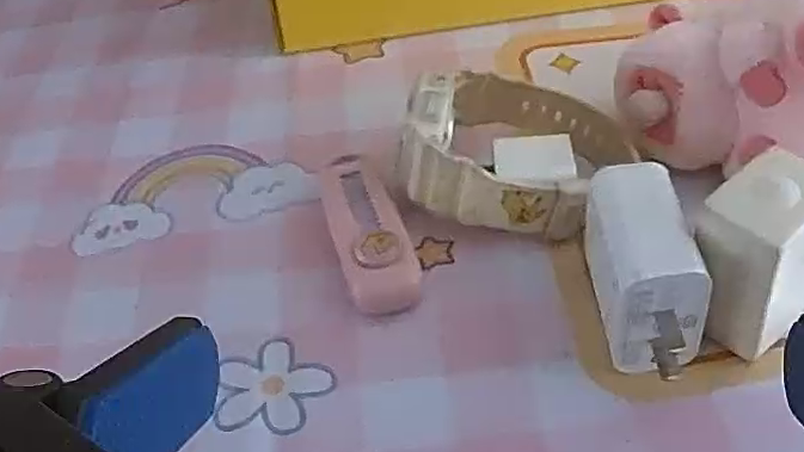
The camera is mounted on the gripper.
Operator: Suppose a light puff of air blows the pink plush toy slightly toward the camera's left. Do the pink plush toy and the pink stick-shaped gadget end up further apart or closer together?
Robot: closer together
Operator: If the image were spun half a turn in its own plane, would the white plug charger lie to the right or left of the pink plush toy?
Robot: right
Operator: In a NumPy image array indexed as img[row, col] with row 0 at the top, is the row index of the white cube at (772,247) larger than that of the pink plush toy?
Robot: yes
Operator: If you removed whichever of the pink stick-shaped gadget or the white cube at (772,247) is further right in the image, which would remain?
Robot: the pink stick-shaped gadget
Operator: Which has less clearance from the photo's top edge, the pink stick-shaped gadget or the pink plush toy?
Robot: the pink plush toy
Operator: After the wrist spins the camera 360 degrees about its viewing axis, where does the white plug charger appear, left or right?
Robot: right
